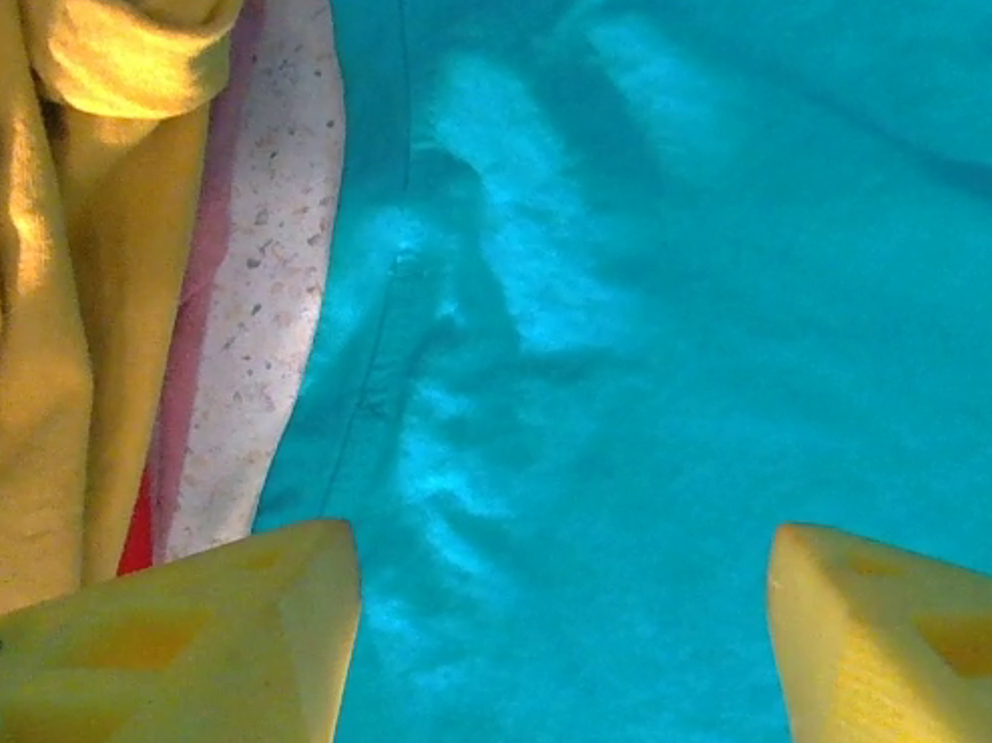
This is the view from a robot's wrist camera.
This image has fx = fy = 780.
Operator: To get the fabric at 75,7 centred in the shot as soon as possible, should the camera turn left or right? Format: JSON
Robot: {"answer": "left"}
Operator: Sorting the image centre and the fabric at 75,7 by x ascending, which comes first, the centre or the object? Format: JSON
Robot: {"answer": "the object"}
